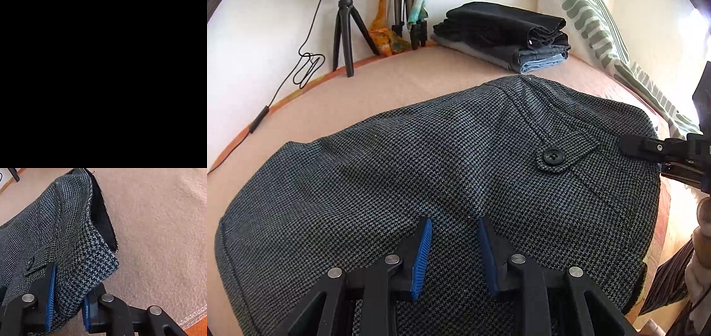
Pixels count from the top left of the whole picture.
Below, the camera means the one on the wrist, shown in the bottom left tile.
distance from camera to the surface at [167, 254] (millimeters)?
133 mm.
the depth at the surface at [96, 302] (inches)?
3.3 in.
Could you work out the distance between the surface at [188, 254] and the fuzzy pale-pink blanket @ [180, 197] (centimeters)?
5.9 cm.
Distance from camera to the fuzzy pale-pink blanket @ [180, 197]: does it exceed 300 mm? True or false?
False.
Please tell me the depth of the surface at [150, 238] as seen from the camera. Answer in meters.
0.146 m.
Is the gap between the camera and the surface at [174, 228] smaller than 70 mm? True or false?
False.
